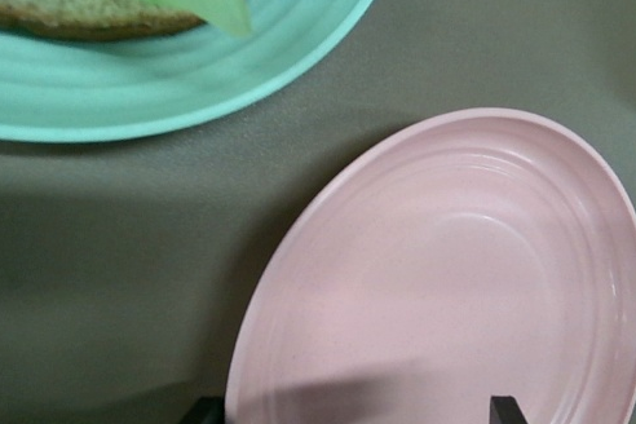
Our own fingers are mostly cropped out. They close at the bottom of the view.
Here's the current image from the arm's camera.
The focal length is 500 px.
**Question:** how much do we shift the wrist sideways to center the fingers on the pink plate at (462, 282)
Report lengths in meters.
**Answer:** right 0.040

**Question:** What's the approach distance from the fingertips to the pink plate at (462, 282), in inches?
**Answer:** 1.8

